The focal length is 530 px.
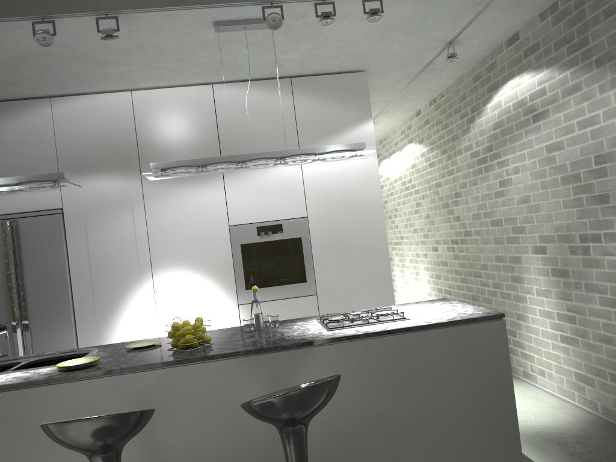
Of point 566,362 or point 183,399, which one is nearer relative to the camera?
point 183,399

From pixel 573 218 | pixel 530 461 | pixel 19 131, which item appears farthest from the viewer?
pixel 19 131

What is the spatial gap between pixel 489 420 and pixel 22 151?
4.13 metres

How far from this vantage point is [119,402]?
2716 millimetres

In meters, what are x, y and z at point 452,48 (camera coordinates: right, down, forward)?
(1.24, -1.57, 4.58)

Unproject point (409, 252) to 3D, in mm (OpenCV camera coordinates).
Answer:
(1504, 315, 7867)

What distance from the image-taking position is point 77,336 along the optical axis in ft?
14.9

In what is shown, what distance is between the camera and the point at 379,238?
4.84m

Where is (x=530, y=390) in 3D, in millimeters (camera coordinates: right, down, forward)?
(1919, 1374, 4606)

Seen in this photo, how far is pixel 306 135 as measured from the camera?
479 centimetres

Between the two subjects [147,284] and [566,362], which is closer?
[566,362]

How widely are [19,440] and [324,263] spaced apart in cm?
275

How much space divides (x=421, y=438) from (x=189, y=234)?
2644 millimetres

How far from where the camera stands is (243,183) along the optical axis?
4717 mm

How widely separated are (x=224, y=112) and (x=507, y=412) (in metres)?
3.27

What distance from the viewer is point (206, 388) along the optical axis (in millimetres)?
2768

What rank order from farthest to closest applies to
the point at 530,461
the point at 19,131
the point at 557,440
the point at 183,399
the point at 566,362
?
the point at 19,131 → the point at 566,362 → the point at 557,440 → the point at 530,461 → the point at 183,399

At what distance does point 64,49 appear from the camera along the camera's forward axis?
143 inches

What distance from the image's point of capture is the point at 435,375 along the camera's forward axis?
2913 millimetres

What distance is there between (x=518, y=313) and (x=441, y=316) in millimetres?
2116

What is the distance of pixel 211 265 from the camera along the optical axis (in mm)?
4661

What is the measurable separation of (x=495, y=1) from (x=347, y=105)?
156 centimetres

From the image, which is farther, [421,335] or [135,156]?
[135,156]
